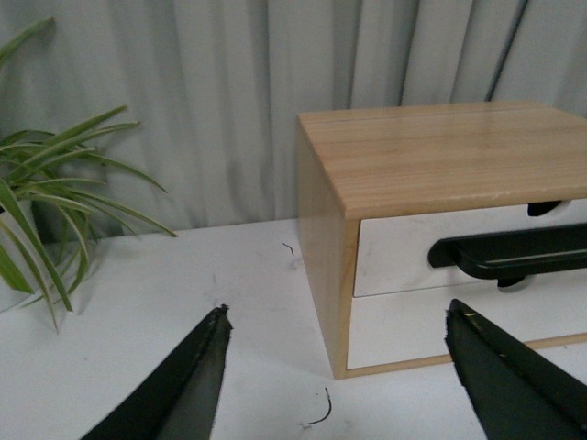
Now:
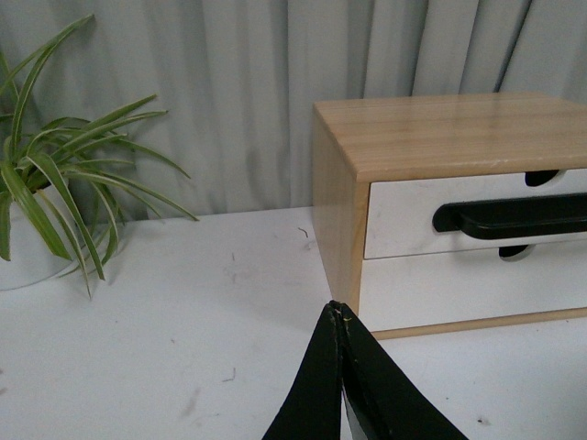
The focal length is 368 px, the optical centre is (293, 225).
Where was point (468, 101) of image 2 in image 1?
[461, 112]
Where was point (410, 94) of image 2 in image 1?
[400, 103]
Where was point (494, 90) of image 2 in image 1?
[487, 97]
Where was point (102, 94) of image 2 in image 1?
[66, 105]
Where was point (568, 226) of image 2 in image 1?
[573, 263]
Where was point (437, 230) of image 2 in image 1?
[433, 266]
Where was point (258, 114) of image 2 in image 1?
[238, 124]
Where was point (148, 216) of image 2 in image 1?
[123, 232]
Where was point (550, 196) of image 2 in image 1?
[554, 227]
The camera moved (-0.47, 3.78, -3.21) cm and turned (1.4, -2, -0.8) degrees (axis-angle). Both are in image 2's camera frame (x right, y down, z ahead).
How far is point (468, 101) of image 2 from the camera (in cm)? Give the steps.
Match in image 1: (461, 112)
Lens distortion: small
Corrected for the turn = (461, 112) rotated by (-1.4, 2, 0.8) degrees = (477, 122)
Disparity in y = 122 - 101 = 21 px
Pixels from centre = 122 - 225 = -103 px
Depth = (focal length · move down - pixels from centre · move ahead) / disparity = (368 · 3.78 - (-103) · (-3.21)) / 21 = (1391.04 - 330.63) / 21 = 1060.41 / 21 = 50.5 cm
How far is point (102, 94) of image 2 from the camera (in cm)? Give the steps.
Match in image 1: (66, 105)
Lens distortion: small
Corrected for the turn = (66, 105) rotated by (-1.4, 2, 0.8) degrees = (87, 114)
Disparity in y = 114 - 94 = 20 px
Pixels from centre = 114 - 225 = -111 px
Depth = (focal length · move down - pixels from centre · move ahead) / disparity = (368 · 3.78 - (-111) · (-3.21)) / 20 = (1391.04 - 356.31) / 20 = 1034.73 / 20 = 51.7 cm
